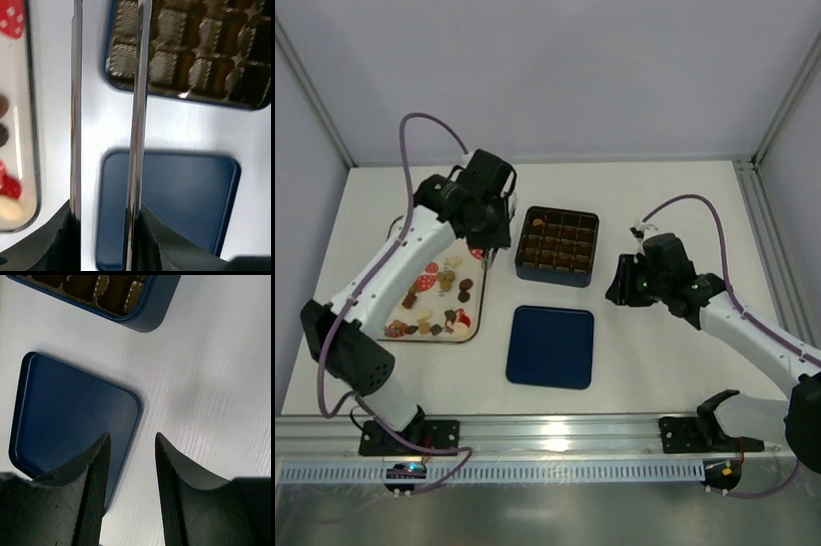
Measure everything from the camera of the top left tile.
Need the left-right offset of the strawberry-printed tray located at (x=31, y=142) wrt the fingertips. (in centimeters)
left: 8.9 cm

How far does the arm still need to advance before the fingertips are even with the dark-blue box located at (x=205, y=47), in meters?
~0.202 m

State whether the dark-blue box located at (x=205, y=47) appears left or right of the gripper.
right

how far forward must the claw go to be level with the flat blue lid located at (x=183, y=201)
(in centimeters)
~14.0 cm

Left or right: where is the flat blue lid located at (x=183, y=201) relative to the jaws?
right

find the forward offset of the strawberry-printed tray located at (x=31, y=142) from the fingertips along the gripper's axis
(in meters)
~0.164 m

